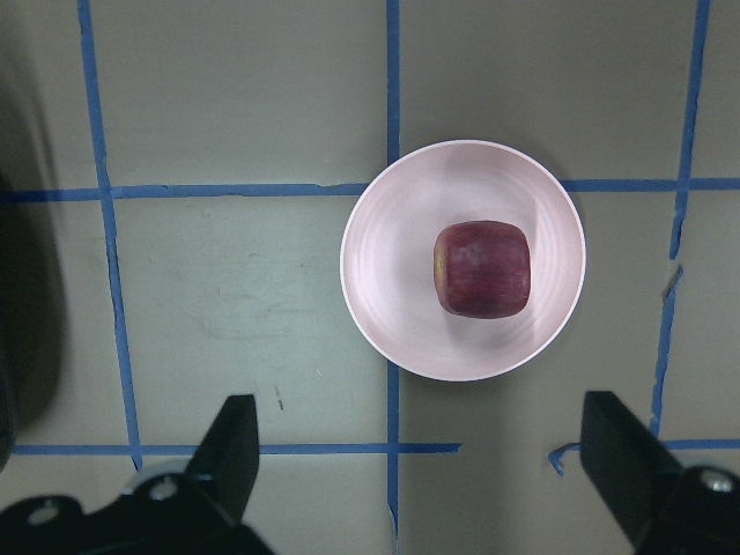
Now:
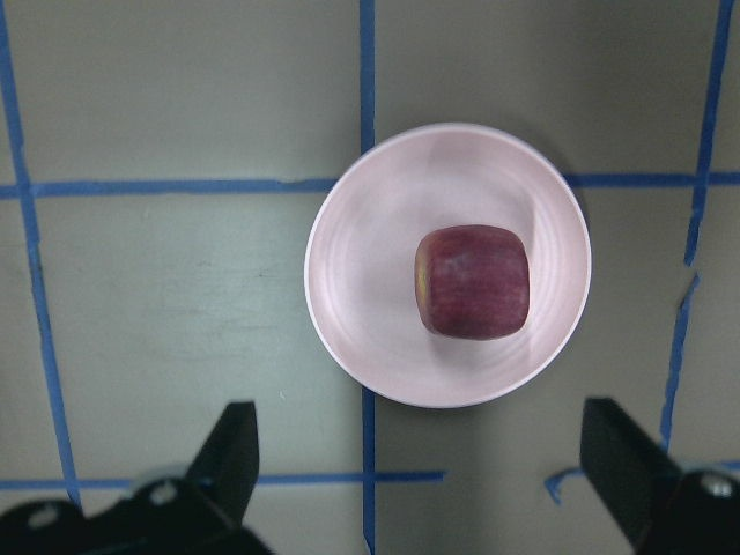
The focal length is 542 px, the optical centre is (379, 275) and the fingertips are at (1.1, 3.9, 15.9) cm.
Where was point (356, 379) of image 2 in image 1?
[383, 356]
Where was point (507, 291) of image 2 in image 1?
[511, 274]
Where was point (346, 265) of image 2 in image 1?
[375, 256]
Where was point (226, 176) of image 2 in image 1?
[273, 181]
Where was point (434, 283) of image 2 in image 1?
[449, 268]
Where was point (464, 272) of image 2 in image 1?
[475, 258]
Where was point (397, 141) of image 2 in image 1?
[419, 153]
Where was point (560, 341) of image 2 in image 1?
[559, 323]
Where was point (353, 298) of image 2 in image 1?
[380, 285]
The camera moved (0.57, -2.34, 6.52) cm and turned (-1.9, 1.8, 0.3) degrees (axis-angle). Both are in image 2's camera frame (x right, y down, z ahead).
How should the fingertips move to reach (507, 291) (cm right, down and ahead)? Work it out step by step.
In image 1: (511, 274)
Lens distortion: small
Corrected for the turn = (511, 274) rotated by (1.9, -1.8, -0.3) degrees = (493, 255)
Parallax in y = 255 - 291 = -36 px
Pixels from centre = 255 - 275 = -20 px
Depth = (focal length * move down - pixels from centre * move ahead) / parallax = (542 * (-2.34) - (-20) * 6.52) / (-36) = (-1268.28 - (-130.4)) / (-36) = -1137.88 / (-36) = 31.6 cm
Right of the camera = (x - centre x) * depth / focal length = (507 - 379) * 31.6 / 542 = 7.5 cm
Down from the camera = (y - centre y) * depth / focal length = (291 - 275) * 31.6 / 542 = 0.9 cm
From the fingertips = (right, down, depth) - fingertips = (7.5, 0.9, 31.6) - (1.1, 3.9, 15.9) = (6.4, -3.0, 15.7) cm
If I closed now, would that point be between the fingertips? no
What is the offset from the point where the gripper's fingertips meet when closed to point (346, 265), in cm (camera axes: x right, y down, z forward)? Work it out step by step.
In image 1: (375, 256)
Lens distortion: small
Corrected for the turn = (375, 256) rotated by (1.9, -1.8, -0.3) degrees = (358, 238)
Parallax in y = 238 - 265 = -27 px
Pixels from centre = 238 - 275 = -37 px
Depth = (focal length * move down - pixels from centre * move ahead) / parallax = (542 * (-2.34) - (-37) * 6.52) / (-27) = (-1268.28 - (-241.24)) / (-27) = -1027.04 / (-27) = 38.0 cm
Right of the camera = (x - centre x) * depth / focal length = (346 - 379) * 38.0 / 542 = -2.3 cm
Down from the camera = (y - centre y) * depth / focal length = (265 - 275) * 38.0 / 542 = -0.7 cm
From the fingertips = (right, down, depth) - fingertips = (-2.3, -0.7, 38.0) - (1.1, 3.9, 15.9) = (-3.4, -4.6, 22.1) cm
If I closed now, would that point be between the fingertips? no
